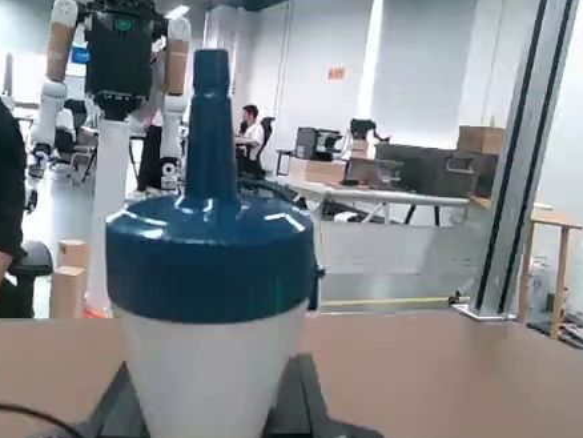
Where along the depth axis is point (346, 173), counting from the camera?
Approx. 244.8 centimeters.
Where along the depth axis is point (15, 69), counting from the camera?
Approx. 652.3 centimeters.
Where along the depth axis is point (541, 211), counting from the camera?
Approx. 266.6 centimeters.
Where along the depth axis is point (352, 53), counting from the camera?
Approx. 598.9 centimeters.
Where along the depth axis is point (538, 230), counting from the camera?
Approx. 355.9 centimeters.
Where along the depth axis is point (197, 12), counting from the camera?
Approx. 672.6 centimeters.
